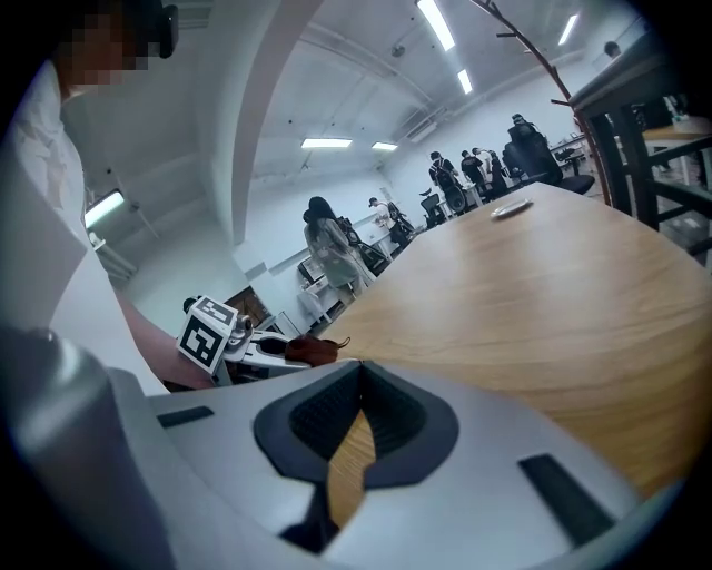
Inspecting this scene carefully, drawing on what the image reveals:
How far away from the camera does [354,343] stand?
1.148 ft

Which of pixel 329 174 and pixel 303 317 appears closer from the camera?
pixel 303 317

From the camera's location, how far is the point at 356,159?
151.30 inches

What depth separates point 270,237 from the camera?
9.004 ft

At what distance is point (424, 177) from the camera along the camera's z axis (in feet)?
13.598

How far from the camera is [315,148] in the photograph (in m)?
2.606

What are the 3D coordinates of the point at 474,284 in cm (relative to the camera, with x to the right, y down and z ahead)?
(21.0, 0.3, 27.5)

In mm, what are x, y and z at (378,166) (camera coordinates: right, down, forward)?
(580, -3781, 4778)

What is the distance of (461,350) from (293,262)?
3166 mm

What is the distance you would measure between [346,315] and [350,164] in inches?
186.32

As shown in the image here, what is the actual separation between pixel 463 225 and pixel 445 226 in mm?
190

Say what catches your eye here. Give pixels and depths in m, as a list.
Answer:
- cloth [315,351]: 0.230 m

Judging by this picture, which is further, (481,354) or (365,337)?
(365,337)

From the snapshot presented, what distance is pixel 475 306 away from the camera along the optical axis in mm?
228

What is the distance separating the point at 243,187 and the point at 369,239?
2.998m

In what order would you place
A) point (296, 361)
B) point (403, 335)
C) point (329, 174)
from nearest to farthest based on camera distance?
point (296, 361), point (403, 335), point (329, 174)

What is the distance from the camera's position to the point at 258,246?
2.606 metres

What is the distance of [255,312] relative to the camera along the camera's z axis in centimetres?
242.9
